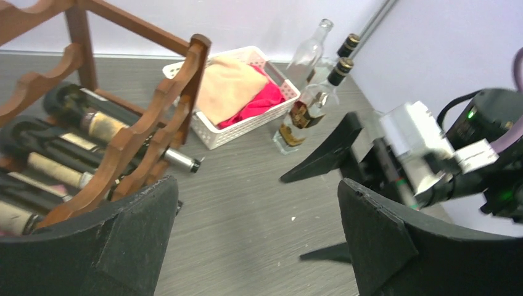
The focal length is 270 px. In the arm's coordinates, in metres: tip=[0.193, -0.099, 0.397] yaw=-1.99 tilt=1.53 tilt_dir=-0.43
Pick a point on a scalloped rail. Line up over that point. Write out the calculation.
Scalloped rail: pixel (35, 83)
Going straight down, the gripper lands at: (176, 294)
Offset right in the picture ≈ -0.269 m
Offset up in the picture ≈ 0.243 m
Picture right, in the arm's axes = (cos(yaw), sin(yaw)) = (cos(-1.99), sin(-1.99)) = (-0.407, -0.913)
Picture up, in the arm's axes = (-sin(yaw), cos(yaw)) = (0.913, -0.407)
Move = offset right × picture right + offset up × picture up = -0.269 × (-0.407, -0.913) + 0.243 × (0.913, -0.407) = (0.331, 0.147) m
New position = tip + move = (0.193, -0.099) + (0.331, 0.147) = (0.524, 0.048) m
Distance to move = √(0.331² + 0.147²) = 0.362 m
Lined up already (within 0.02 m)? 0.362 ≥ 0.02, so no
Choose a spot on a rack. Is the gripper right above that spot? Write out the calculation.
Rack: pixel (20, 20)
Going straight down, the gripper lands at: (176, 294)
Offset right in the picture ≈ -0.266 m
Offset up in the picture ≈ 0.254 m
Picture right, in the arm's axes = (cos(yaw), sin(yaw)) = (cos(-1.99), sin(-1.99)) = (-0.407, -0.913)
Picture up, in the arm's axes = (-sin(yaw), cos(yaw)) = (0.913, -0.407)
Move = offset right × picture right + offset up × picture up = -0.266 × (-0.407, -0.913) + 0.254 × (0.913, -0.407) = (0.340, 0.139) m
New position = tip + move = (0.193, -0.099) + (0.340, 0.139) = (0.533, 0.040) m
Distance to move = √(0.340² + 0.139²) = 0.367 m
Lined up (within 0.02 m)? 0.367 ≥ 0.02, so no
